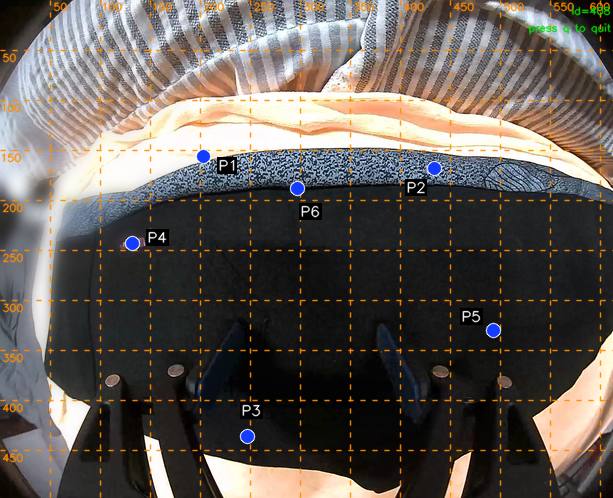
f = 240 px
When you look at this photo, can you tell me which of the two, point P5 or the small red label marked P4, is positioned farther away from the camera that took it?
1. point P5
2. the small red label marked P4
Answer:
2. the small red label marked P4
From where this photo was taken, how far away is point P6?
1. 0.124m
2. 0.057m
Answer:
1. 0.124m
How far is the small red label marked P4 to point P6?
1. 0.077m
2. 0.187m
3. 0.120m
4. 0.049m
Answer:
3. 0.120m
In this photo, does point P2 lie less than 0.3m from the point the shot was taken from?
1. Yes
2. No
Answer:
1. Yes
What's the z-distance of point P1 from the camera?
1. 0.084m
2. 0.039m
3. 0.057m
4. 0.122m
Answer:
4. 0.122m
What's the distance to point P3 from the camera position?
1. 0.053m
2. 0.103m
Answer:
2. 0.103m
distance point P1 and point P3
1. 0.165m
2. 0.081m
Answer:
1. 0.165m
